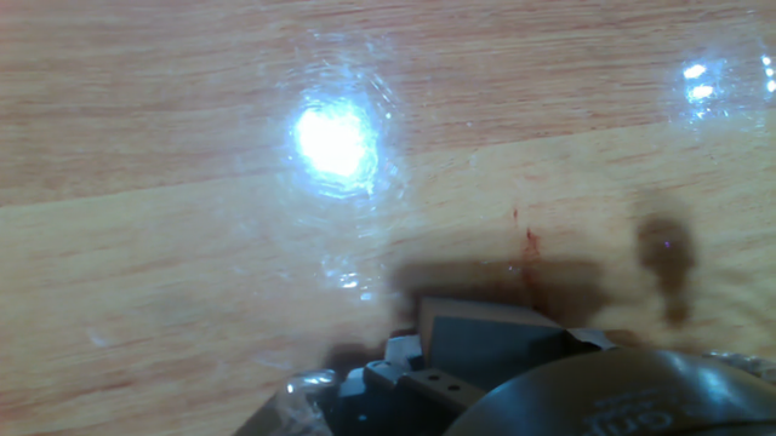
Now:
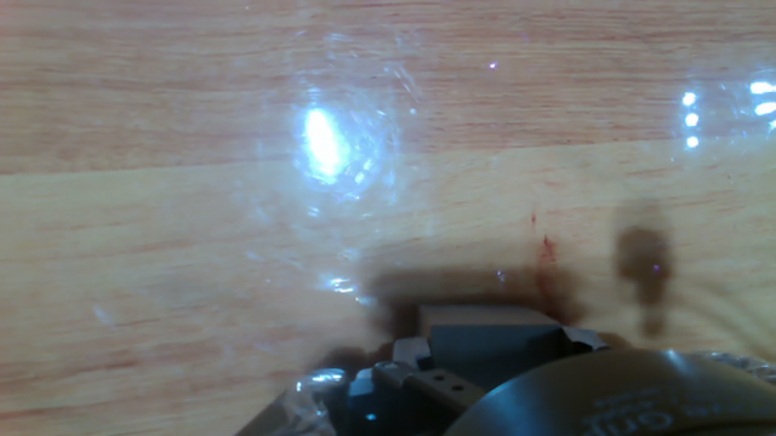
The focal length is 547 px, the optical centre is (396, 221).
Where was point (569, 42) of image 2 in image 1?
[540, 35]
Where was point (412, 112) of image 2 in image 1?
[389, 116]
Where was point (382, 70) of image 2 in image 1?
[355, 77]
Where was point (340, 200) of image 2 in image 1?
[321, 209]
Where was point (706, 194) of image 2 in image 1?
[690, 177]
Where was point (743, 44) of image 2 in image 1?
[718, 22]
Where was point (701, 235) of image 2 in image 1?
[688, 218]
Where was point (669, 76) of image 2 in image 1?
[645, 61]
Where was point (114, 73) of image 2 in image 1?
[92, 99]
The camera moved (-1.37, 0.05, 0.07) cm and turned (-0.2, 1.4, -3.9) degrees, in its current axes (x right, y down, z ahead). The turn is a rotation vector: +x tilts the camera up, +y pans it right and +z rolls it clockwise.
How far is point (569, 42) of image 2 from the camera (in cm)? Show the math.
In image 1: (540, 35)
Lens distortion: small
Without the rotation = (540, 35) rotated by (0.2, -1.4, 3.9) degrees = (538, 44)
Shift in x = 538 − 569 = -31 px
Pixels from centre = 538 − 396 = 142 px
Depth = (focal length × move right − pixels from centre × move ahead) ÷ shift = (547 × (-1.37) − 142 × 0.07) ÷ (-31) = (-749.39 − 9.94) ÷ (-31) = -759.33 ÷ (-31) = 24.5 cm
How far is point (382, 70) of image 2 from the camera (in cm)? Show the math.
In image 1: (355, 77)
Lens distortion: small
Without the rotation = (355, 77) rotated by (0.2, -1.4, 3.9) degrees = (351, 72)
Shift in x = 351 − 382 = -31 px
Pixels from centre = 351 − 396 = -45 px
Depth = (focal length × move right − pixels from centre × move ahead) ÷ shift = (547 × (-1.37) − (-45) × 0.07) ÷ (-31) = (-749.39 − (-3.15)) ÷ (-31) = -746.24 ÷ (-31) = 24.1 cm
